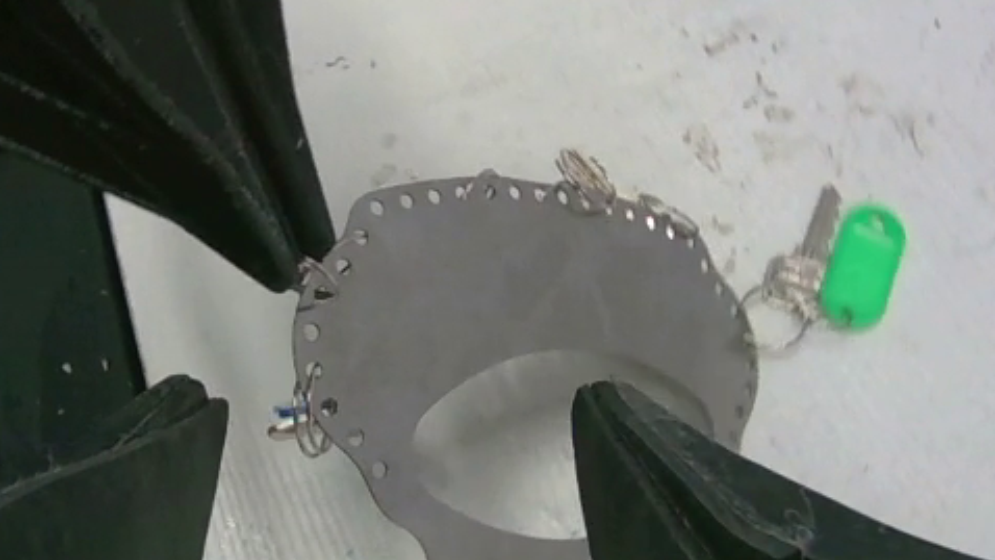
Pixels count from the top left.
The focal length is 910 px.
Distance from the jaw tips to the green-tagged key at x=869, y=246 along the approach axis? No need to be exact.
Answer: 130 millimetres.
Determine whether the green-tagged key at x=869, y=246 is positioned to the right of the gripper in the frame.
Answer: Yep.
